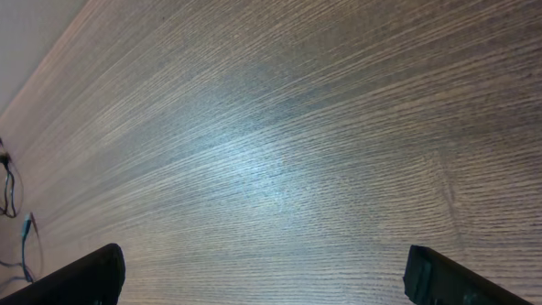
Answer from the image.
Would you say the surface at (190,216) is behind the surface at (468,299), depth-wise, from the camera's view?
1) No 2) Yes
2
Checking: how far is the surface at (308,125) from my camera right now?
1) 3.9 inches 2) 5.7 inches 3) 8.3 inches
3
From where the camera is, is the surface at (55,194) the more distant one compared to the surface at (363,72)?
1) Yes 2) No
1
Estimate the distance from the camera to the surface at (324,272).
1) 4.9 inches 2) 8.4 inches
2
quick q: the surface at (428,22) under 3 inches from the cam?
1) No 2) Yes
1
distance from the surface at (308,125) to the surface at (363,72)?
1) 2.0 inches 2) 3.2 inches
1
